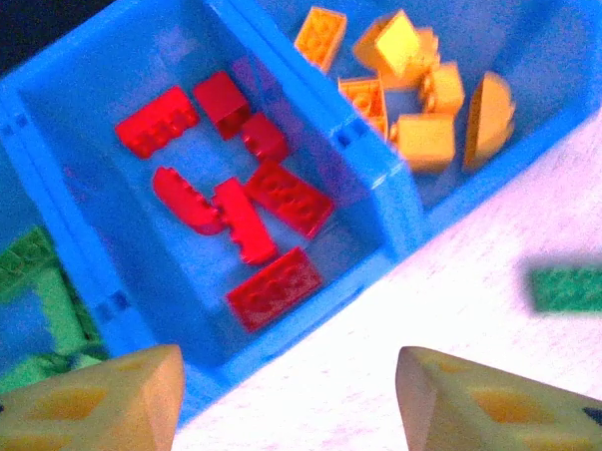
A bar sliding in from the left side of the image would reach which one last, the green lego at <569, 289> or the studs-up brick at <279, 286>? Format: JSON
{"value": "the green lego"}
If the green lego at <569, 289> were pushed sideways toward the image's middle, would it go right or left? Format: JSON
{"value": "left"}
